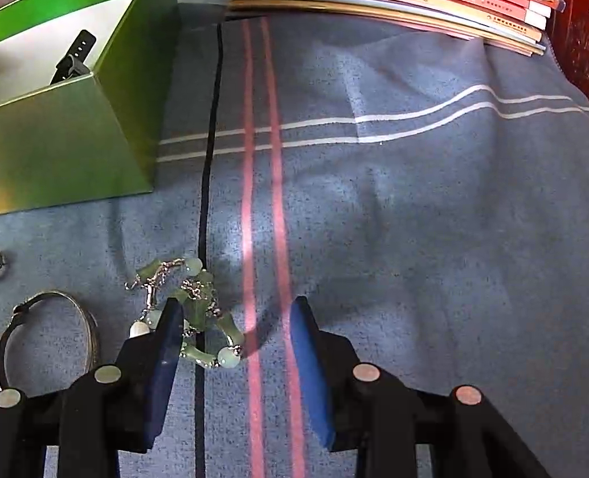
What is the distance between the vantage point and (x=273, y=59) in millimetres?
213

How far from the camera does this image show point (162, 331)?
0.307 ft

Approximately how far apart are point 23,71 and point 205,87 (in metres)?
0.214

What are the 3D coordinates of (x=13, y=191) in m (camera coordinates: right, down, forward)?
(-0.146, -0.024, 0.139)

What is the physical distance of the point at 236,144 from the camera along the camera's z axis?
0.179 metres

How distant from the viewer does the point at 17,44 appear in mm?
220

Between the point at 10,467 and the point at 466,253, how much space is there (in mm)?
170

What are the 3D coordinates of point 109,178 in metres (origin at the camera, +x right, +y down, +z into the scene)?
(-0.086, -0.028, 0.147)

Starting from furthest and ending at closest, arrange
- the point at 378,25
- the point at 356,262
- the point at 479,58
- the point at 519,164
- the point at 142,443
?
the point at 378,25
the point at 479,58
the point at 519,164
the point at 356,262
the point at 142,443

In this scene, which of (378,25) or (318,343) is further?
(378,25)

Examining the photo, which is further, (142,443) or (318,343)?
(318,343)

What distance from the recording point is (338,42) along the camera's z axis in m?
0.214

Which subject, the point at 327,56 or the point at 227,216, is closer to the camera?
the point at 227,216

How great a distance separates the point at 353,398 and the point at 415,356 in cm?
6.3

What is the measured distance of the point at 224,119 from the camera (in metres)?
0.189

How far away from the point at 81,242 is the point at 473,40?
303 mm

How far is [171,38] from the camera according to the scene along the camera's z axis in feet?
0.695

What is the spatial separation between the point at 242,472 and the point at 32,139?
0.158m

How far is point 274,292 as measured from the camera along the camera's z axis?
0.137 metres

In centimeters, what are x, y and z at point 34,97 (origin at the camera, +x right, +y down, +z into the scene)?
(-9.6, -5.4, 9.7)

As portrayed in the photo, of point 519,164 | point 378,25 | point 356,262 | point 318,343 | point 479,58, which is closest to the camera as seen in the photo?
point 318,343

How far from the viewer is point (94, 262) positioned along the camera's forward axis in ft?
0.472

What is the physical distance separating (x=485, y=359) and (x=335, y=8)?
0.814 feet
